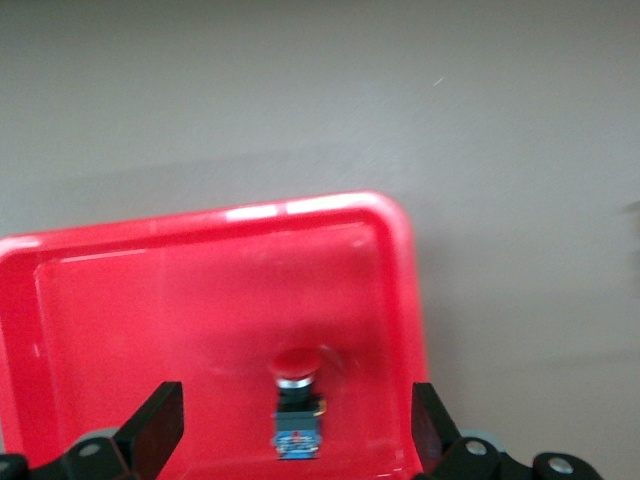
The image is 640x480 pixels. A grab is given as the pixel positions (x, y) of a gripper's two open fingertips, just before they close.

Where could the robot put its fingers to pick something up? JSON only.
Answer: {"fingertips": [[263, 406], [336, 398]]}

